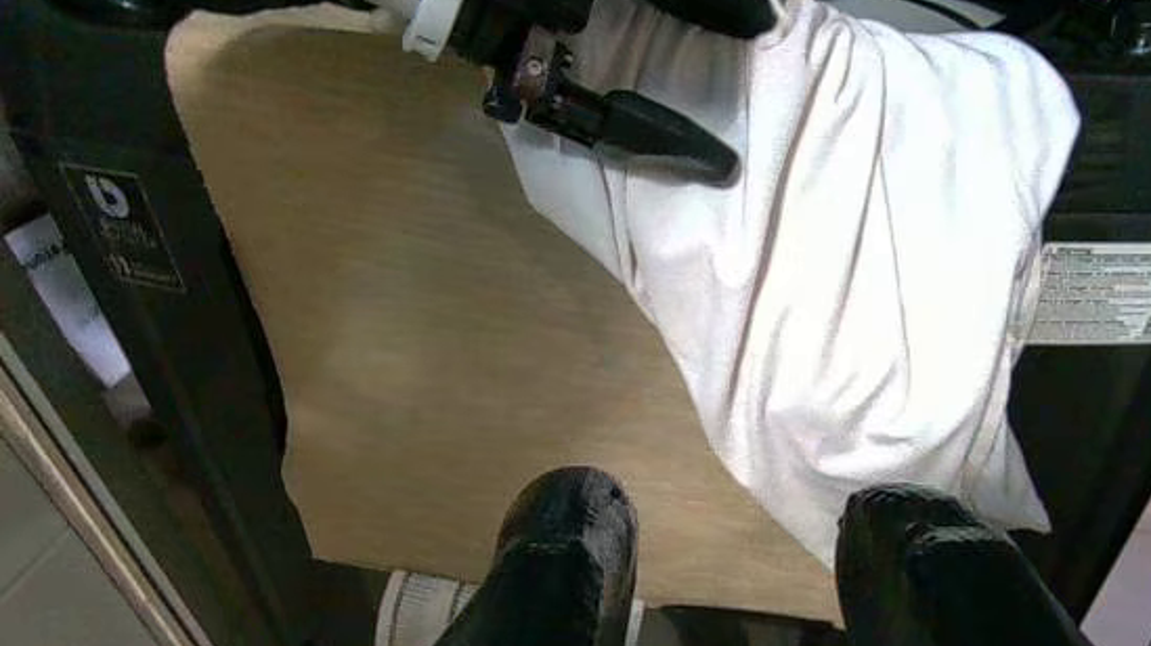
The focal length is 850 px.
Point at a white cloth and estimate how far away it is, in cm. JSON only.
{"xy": [841, 300], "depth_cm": 29.7}
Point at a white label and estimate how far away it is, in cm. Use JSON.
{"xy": [1112, 292], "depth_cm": 32.6}
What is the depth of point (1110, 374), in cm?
34.8
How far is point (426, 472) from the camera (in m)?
0.427
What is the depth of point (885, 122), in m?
0.297
